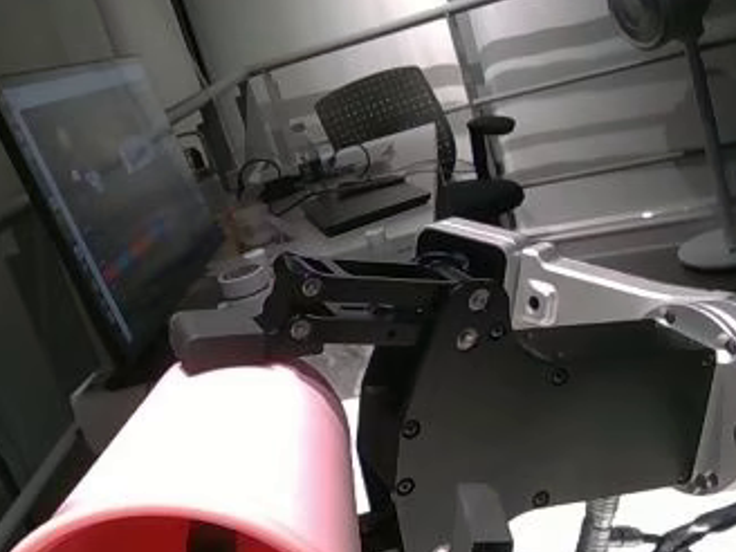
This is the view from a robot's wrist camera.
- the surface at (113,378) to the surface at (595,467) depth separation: 1.06 m.
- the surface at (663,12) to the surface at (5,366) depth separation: 1.07 m.
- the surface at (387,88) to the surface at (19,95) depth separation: 2.26 m.
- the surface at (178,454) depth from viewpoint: 0.15 m.
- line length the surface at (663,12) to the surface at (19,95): 2.07 m.
